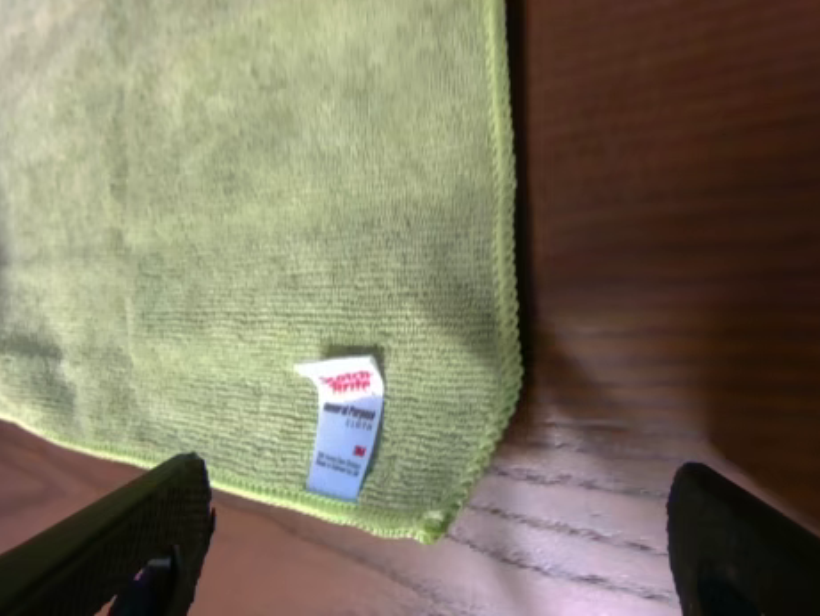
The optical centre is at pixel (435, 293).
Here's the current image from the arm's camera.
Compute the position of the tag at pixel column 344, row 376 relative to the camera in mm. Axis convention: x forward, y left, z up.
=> (148, 23, -21)
